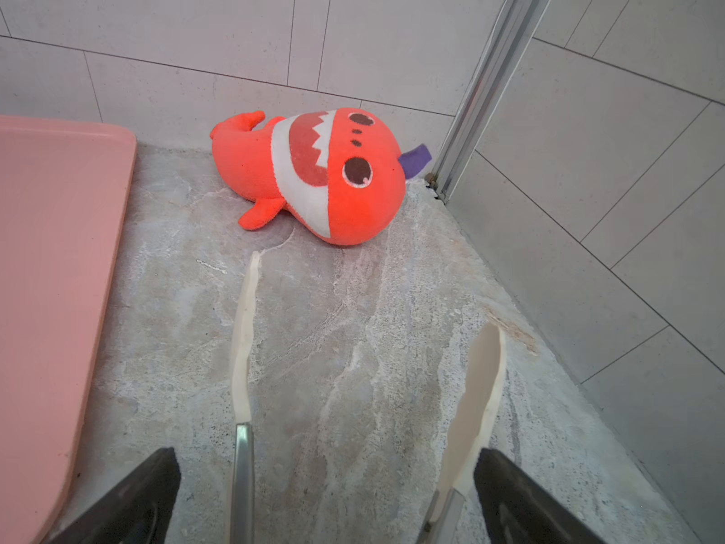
(1) Depth reading at the spot at (x=36, y=255)?
a: 271 mm
b: 185 mm
c: 127 mm
Solution: b
(2) Which sits further from the lens, the red plush shark @ (x=328, y=173) or the spot at (x=154, y=510)?
a: the spot at (x=154, y=510)
b: the red plush shark @ (x=328, y=173)
Solution: b
(3) Who is nearer to the camera, the spot at (x=196, y=383) or the spot at (x=462, y=205)?
a: the spot at (x=196, y=383)
b: the spot at (x=462, y=205)
Solution: a
(4) Is it the spot at (x=606, y=374) or the spot at (x=468, y=347) that's farther from the camera?
a: the spot at (x=606, y=374)
b: the spot at (x=468, y=347)
Solution: a
(5) Quick one: depth of the spot at (x=387, y=305)?
a: 945 mm
b: 260 mm
c: 614 mm
d: 399 mm
Solution: b
(6) Checking: how far is the red plush shark @ (x=328, y=173) from the spot at (x=36, y=255)?
a: 115 mm
b: 399 mm
c: 741 mm
d: 214 mm
Solution: d
